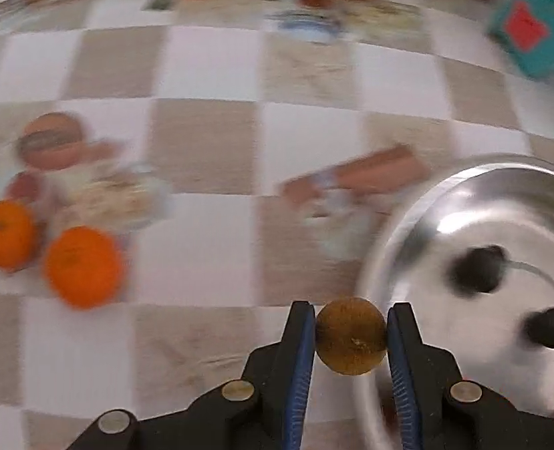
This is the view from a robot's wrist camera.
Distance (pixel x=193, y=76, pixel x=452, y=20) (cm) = 22.9
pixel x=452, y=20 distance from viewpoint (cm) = 30.5
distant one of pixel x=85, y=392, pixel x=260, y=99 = pixel x=260, y=99
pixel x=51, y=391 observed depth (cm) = 18.3
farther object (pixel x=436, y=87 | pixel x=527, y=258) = pixel x=436, y=87
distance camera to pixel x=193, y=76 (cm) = 25.0
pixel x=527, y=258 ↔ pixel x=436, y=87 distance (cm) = 14.0
